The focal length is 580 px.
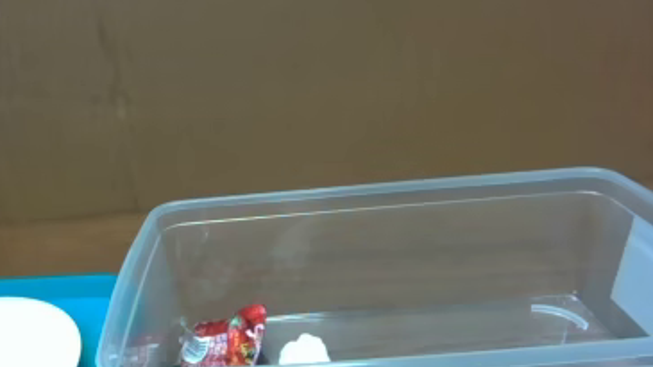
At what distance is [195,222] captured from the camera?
1.298 feet

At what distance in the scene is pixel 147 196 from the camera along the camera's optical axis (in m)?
0.62

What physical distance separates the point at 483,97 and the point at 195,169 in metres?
0.31

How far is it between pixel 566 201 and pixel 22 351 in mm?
400

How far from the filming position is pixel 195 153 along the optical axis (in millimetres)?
611

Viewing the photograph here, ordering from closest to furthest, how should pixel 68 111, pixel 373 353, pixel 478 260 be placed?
pixel 373 353 < pixel 478 260 < pixel 68 111

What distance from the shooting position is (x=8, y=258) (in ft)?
1.76

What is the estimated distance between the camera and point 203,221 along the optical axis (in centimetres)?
39.7

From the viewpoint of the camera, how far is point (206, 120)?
598 mm

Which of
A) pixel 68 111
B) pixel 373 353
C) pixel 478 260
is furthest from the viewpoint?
pixel 68 111

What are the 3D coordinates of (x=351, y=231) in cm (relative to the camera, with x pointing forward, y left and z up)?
(41.9, -1.7, -3.5)

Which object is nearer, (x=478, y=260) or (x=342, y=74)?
(x=478, y=260)

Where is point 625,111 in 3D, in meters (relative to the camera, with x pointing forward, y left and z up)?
(0.644, -0.302, 0.071)

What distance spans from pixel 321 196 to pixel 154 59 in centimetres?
26.6

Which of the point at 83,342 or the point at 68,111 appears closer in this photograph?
the point at 83,342

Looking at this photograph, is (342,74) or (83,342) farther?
(342,74)

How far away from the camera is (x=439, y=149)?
0.64 metres

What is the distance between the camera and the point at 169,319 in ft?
1.22

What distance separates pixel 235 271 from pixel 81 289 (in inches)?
5.93

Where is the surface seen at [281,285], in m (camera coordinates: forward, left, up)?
(0.428, 0.034, -0.076)

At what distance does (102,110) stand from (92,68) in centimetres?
4.3

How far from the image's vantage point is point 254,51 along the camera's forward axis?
57.7 cm

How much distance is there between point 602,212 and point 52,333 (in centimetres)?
39.3
